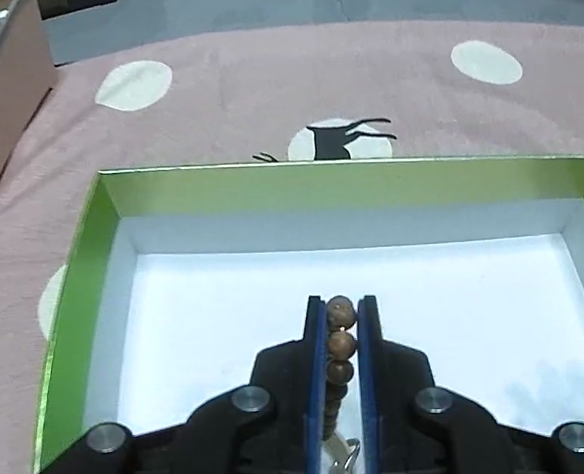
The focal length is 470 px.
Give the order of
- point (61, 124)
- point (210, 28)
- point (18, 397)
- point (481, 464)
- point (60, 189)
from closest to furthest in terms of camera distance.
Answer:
point (481, 464), point (18, 397), point (60, 189), point (61, 124), point (210, 28)

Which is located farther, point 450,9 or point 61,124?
point 450,9

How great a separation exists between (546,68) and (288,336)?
1.197 feet

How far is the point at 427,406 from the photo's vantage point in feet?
0.257

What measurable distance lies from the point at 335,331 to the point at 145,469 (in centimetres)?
6.7

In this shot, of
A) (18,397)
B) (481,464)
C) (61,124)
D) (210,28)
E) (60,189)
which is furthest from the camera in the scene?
(210,28)

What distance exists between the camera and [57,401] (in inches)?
6.29

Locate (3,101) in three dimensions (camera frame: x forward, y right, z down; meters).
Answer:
(0.309, -0.233, -0.100)

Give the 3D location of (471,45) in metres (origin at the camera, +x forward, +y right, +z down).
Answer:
(0.407, 0.176, -0.187)

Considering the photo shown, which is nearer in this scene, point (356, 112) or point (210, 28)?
point (356, 112)

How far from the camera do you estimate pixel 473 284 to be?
25.7cm

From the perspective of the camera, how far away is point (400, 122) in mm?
345

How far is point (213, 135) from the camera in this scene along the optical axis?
1.116 feet

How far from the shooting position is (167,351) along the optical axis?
23.9 centimetres

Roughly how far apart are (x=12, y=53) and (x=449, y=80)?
376 millimetres

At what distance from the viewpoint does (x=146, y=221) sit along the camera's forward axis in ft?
0.807

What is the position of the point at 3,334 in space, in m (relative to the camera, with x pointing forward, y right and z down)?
(0.244, -0.178, 0.063)

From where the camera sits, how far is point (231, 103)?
360 millimetres

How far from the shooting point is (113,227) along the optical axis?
0.233 meters

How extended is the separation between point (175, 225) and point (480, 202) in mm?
168

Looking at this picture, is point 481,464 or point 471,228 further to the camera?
point 471,228

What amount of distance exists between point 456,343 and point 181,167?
0.168m

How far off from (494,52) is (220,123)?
0.903 ft
